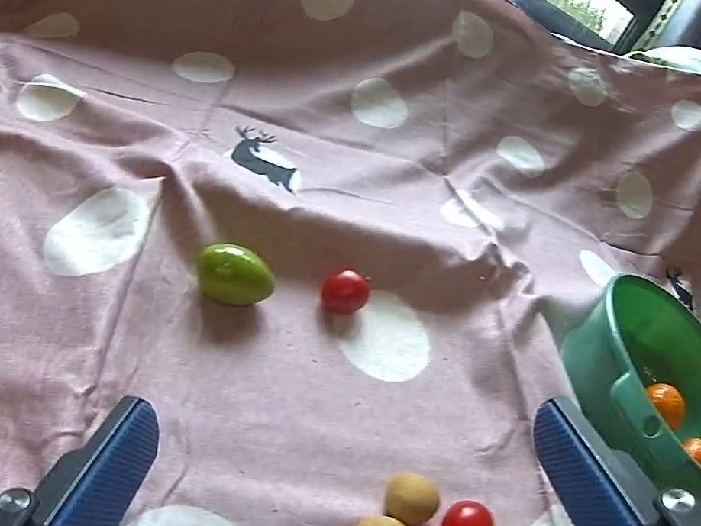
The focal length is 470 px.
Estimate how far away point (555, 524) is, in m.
0.22
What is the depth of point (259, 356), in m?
0.25
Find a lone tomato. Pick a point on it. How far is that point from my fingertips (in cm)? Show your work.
Where the fingertips would meet: pixel (350, 393), depth ≈ 13.1 cm
Lone tomato: pixel (344, 292), depth ≈ 28.7 cm
Ahead = object depth - fingertip depth = 28.7 - 13.1 = 15.6 cm
Right of the fingertips ≈ -0.4 cm
Down from the fingertips ≈ -2.2 cm
Distance = sqrt(ahead^2 + right^2 + down^2) = sqrt(15.6^2 + (-0.4)^2 + (-2.2)^2) = 15.8 cm
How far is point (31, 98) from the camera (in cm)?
30.8
